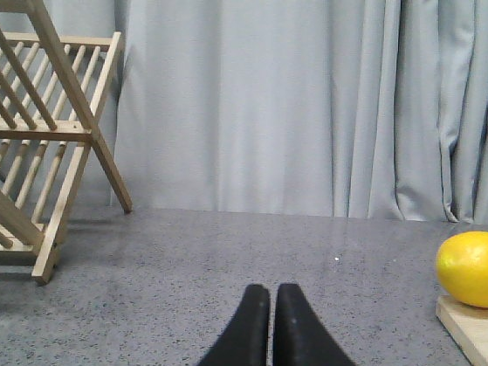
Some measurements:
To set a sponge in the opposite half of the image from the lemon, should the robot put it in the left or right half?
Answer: Left
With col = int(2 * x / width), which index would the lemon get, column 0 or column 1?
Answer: Column 1
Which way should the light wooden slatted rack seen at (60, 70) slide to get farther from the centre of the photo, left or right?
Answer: Left
